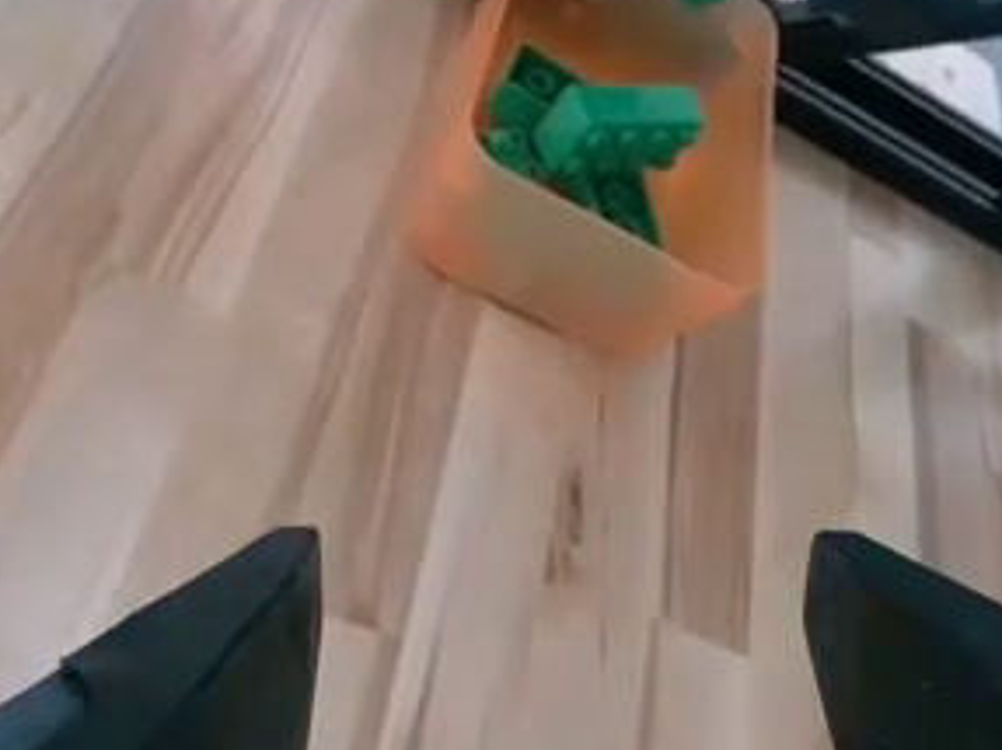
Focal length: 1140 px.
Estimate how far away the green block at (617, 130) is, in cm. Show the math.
True span ≈ 7.2 cm
Edge pixels: (535, 130), (703, 130)
Span in the image = 703 − 535 = 168 px
Depth = focal length × true span / span in the image = 1140 × 7.2 / 168 = 48.9 cm
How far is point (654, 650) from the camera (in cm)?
40.3
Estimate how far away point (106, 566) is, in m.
0.327
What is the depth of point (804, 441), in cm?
49.2
